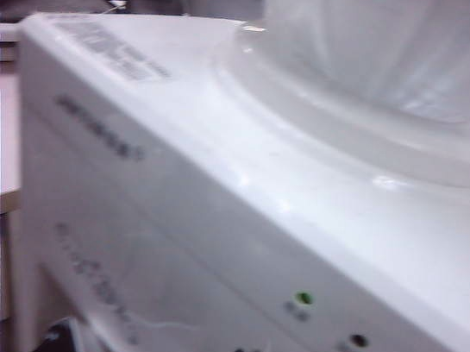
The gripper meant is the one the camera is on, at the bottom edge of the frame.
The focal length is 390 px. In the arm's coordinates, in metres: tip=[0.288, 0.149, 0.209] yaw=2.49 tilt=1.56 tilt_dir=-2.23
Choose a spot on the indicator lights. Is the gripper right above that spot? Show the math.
Indicator lights: pixel (303, 298)
Spot straight below the gripper: (244, 350)
Gap right in the picture ≈ 0.023 m
Gap up in the picture ≈ 0.041 m
Picture right, in the arm's axes = (cos(yaw), sin(yaw)) = (cos(2.49), sin(2.49)) = (-0.795, 0.606)
Picture up, in the arm's axes = (-sin(yaw), cos(yaw)) = (-0.606, -0.795)
Move = gap right × picture right + gap up × picture up = 0.023 × (-0.795, 0.606) + 0.041 × (-0.606, -0.795) = (-0.043, -0.019) m
New position = tip + move = (0.288, 0.149) + (-0.043, -0.019) = (0.245, 0.130) m
Distance to move = √((-0.043)² + (-0.019)²) = 0.047 m
Lined up (within 0.02 m)? 0.047 ≥ 0.02, so no
